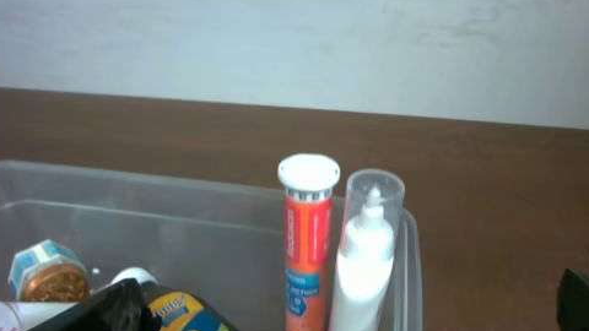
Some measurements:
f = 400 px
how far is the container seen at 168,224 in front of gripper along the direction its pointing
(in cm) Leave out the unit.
17.8

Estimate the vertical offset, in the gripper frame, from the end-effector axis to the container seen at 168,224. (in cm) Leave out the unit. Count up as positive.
-10.2

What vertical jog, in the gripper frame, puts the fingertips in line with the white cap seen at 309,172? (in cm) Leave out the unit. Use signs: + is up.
-2.9

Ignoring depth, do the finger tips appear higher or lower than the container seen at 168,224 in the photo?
lower

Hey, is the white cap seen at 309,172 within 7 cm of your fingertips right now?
no

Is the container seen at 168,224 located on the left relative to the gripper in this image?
yes

